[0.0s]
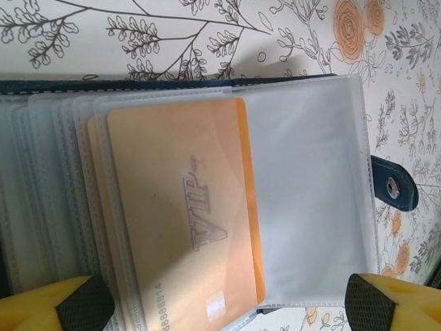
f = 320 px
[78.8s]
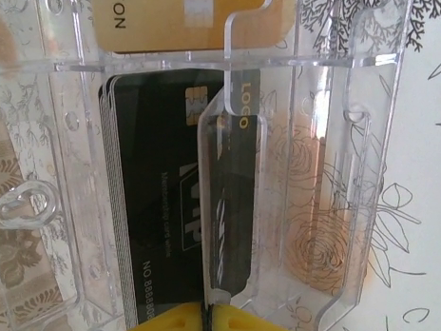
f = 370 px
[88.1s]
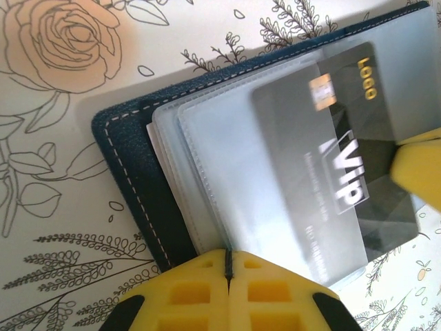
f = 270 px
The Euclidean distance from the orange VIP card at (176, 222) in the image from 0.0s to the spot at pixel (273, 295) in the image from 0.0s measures 66 millimeters.
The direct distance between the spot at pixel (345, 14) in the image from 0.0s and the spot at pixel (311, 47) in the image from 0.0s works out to 45 millimeters.
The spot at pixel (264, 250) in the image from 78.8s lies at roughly 175 millimeters from the camera.
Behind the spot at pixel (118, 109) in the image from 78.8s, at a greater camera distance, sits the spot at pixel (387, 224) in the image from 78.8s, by 44 millimeters.
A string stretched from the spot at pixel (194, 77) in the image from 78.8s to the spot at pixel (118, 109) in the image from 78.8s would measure 23 millimeters.
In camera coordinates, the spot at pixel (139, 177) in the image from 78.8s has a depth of 105 millimeters.
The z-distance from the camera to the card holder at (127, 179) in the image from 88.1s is 77 millimeters.
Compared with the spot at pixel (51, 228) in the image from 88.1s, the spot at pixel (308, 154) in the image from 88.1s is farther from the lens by 24 millimeters.
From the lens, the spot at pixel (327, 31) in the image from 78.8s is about 134 millimeters away.
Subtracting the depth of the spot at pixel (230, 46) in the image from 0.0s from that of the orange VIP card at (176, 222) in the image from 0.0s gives -34 millimeters.
